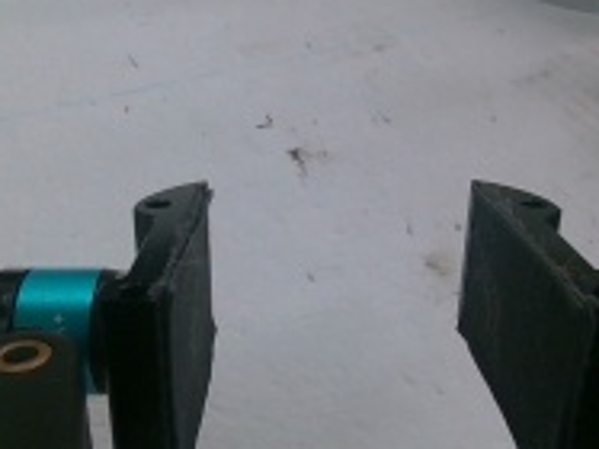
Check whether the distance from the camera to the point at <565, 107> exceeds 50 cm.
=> no
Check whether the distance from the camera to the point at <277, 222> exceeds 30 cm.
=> no
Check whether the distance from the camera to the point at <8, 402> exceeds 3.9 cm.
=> yes
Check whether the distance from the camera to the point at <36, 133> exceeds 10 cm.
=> yes
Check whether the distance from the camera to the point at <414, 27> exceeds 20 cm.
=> yes
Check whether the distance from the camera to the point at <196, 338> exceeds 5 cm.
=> yes
